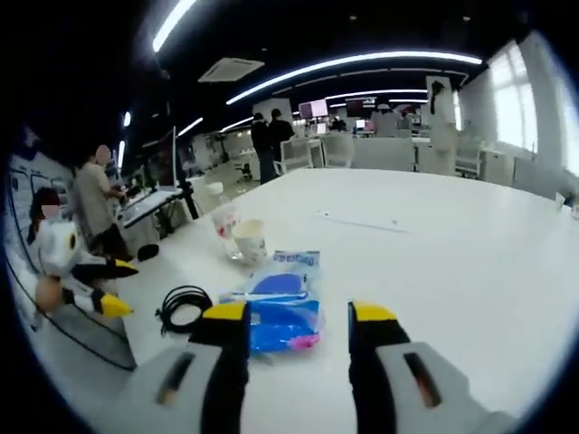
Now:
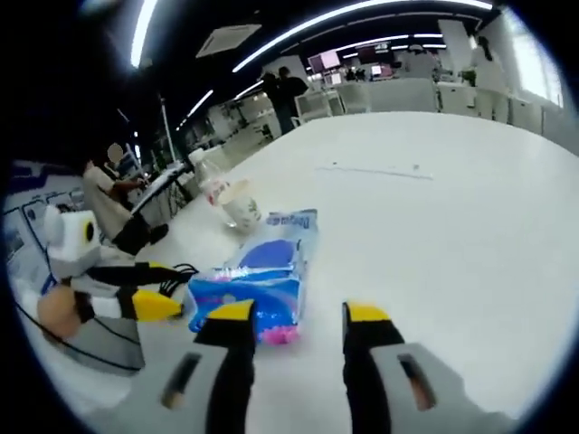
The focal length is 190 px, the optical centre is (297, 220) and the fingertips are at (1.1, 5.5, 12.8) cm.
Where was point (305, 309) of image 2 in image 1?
[324, 323]
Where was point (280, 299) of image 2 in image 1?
[302, 315]
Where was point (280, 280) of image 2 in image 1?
[303, 301]
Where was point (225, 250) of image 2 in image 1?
[229, 278]
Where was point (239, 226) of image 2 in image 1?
[246, 259]
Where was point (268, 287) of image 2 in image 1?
[291, 306]
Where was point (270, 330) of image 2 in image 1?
[295, 338]
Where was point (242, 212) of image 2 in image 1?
[254, 248]
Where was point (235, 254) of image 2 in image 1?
[246, 282]
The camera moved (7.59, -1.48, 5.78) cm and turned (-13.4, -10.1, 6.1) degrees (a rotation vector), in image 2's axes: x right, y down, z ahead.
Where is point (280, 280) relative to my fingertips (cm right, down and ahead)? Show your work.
Match in image 1: (303, 301)
Lens distortion: small
Without the rotation = (303, 301) rotated by (13.4, 10.1, -6.1) degrees = (342, 251)
Shift in x = 342 − 280 = 62 px
Pixels from centre = 342 − 297 = 45 px
Depth = (focal length × move right − pixels from centre × move ahead) / shift = (190 × 7.59 − 45 × 5.78) / 62 = (1442.1 − 260.1) / 62 = 1182 / 62 = 19.1 cm
Right of the camera ≈ -1.8 cm
Down from the camera ≈ 6.3 cm
Offset = (right, down, depth) − fingertips = (-1.8, 6.3, 19.1) − (1.1, 5.5, 12.8) = (-2.9, 0.8, 6.3) cm
Between the fingers? no
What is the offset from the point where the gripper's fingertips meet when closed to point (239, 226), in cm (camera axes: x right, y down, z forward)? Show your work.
Match in image 1: (246, 259)
Lens distortion: small
Without the rotation = (246, 259) rotated by (13.4, 10.1, -6.1) degrees = (283, 217)
Shift in x = 283 − 239 = 44 px
Pixels from centre = 283 − 297 = -14 px
Depth = (focal length × move right − pixels from centre × move ahead) / shift = (190 × 7.59 − (-14) × 5.78) / 44 = (1442.1 − (-80.92)) / 44 = 1523.02 / 44 = 34.6 cm
Right of the camera ≈ -11.0 cm
Down from the camera ≈ 1.2 cm
Offset = (right, down, depth) − fingertips = (-11.0, 1.2, 34.6) − (1.1, 5.5, 12.8) = (-12.1, -4.3, 21.8) cm
Between the fingers? no
